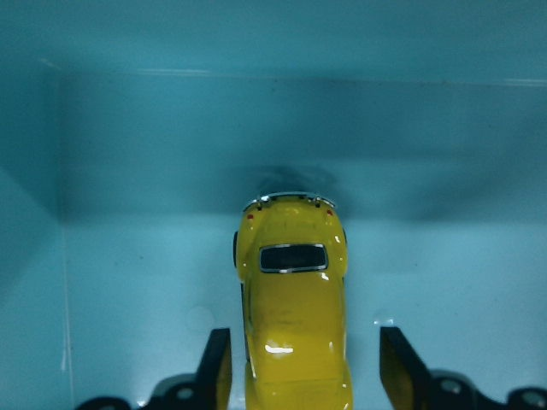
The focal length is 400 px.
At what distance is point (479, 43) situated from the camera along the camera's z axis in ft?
0.499

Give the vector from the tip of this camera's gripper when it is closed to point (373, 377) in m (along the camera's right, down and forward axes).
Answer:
(0.036, 0.028, 0.036)

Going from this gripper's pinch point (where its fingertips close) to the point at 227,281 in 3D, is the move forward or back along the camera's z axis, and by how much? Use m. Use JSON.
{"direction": "forward", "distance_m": 0.029}

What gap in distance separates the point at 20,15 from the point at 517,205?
0.213m

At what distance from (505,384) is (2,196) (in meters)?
0.239

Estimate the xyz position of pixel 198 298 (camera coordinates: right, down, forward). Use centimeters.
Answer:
(-3.7, 4.5, 19.0)

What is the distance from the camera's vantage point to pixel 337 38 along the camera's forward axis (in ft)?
0.488

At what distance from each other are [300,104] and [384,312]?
10.6cm

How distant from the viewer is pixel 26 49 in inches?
5.91

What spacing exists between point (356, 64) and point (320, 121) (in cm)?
2.8

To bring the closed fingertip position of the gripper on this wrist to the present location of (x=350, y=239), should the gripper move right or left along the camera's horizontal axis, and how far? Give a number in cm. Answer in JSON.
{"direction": "right", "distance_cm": 2.4}

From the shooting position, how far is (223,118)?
178mm

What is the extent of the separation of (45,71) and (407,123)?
158 mm

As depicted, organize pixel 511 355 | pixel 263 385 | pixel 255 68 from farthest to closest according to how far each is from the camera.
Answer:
pixel 511 355, pixel 255 68, pixel 263 385

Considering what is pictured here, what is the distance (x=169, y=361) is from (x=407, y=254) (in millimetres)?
126

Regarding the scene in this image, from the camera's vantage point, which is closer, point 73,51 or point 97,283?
point 73,51

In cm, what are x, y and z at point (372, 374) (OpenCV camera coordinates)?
(4.8, 8.4, 19.6)

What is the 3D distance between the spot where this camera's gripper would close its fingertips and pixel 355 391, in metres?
0.057

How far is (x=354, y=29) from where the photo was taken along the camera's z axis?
143 millimetres

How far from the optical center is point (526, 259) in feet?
0.616

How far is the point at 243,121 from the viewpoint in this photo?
0.586 ft

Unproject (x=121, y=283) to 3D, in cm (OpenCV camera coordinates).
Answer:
(-7.3, 3.7, 18.8)

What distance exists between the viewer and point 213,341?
14.2cm

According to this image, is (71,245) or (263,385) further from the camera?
(71,245)

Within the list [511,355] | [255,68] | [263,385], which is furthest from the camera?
[511,355]

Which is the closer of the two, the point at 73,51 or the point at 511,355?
the point at 73,51

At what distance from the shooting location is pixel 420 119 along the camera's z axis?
7.03 inches
